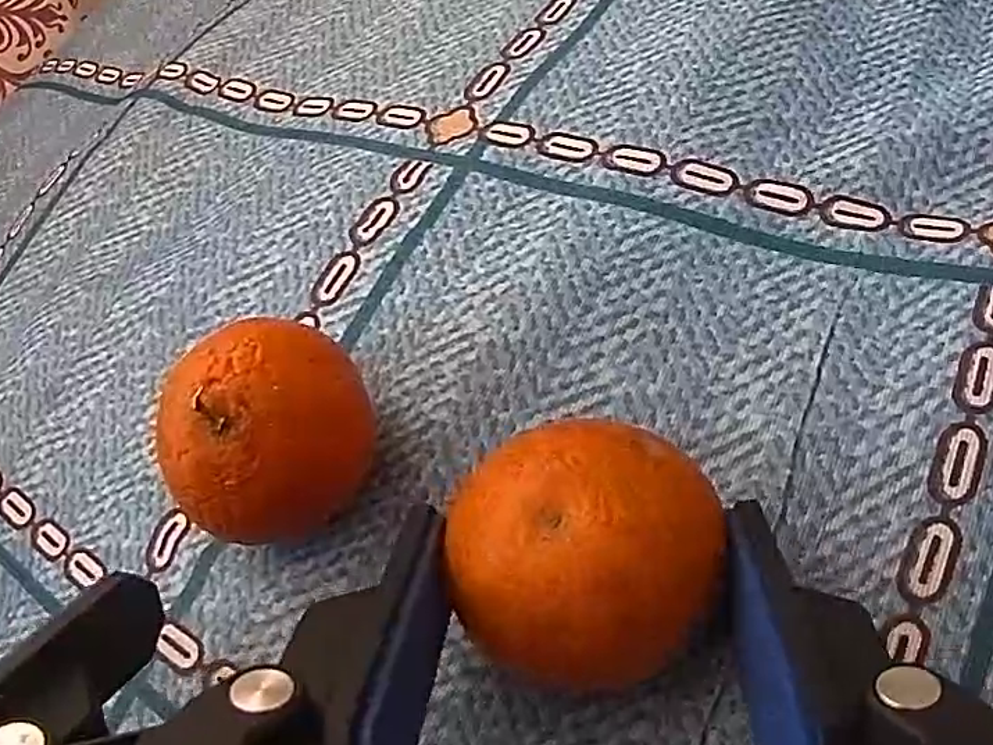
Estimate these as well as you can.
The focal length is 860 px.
Question: teleop here, will the oval orange fruit at (581, 530) fit between the pads at 2 cm open? (Y/N)
Answer: N

Question: How far back from the lens is the oval orange fruit at (581, 530)? Answer in cm.
Answer: about 10 cm

